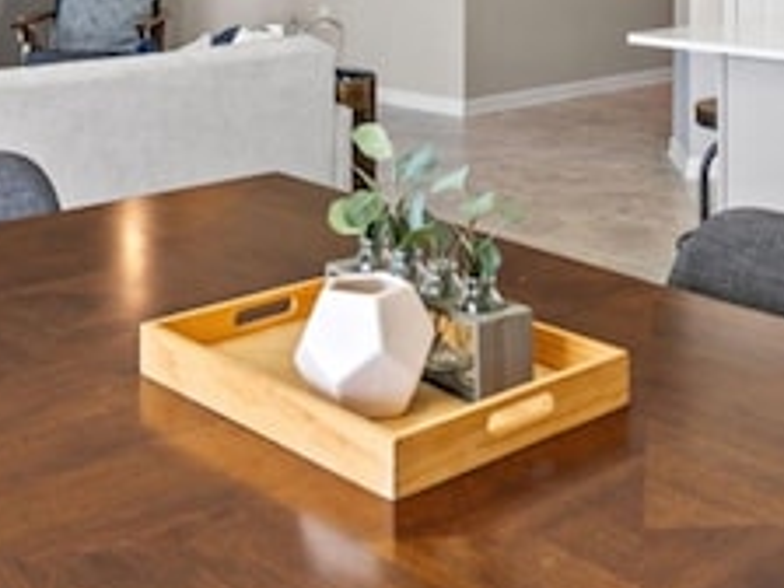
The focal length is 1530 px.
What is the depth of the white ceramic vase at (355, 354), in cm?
131.8
